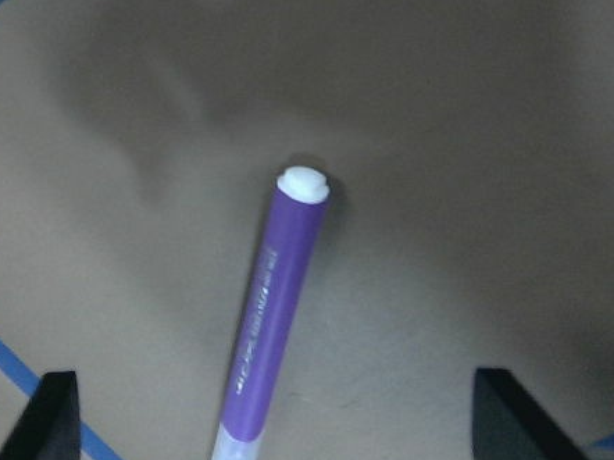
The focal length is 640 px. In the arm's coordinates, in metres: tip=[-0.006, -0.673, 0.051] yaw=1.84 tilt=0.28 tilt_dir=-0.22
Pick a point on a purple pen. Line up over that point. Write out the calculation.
Purple pen: at (297, 209)
Going straight down, the gripper lands at: (286, 283)
Offset right in the picture ≈ 0.003 m
Offset up in the picture ≈ 0.027 m
Picture right, in the arm's axes = (cos(yaw), sin(yaw)) = (cos(1.84), sin(1.84)) = (-0.266, 0.964)
Picture up, in the arm's axes = (-sin(yaw), cos(yaw)) = (-0.964, -0.266)
Move = offset right · picture right + offset up · picture up = 0.003 · (-0.266, 0.964) + 0.027 · (-0.964, -0.266) = (-0.027, -0.004) m
Goal = tip + move = (-0.006, -0.673) + (-0.027, -0.004) = (-0.033, -0.677) m
Length of the move = √((-0.027)² + (-0.004)²) = 0.027 m
Lined up to begin with (within 0.02 m)? 0.027 ≥ 0.02, so no
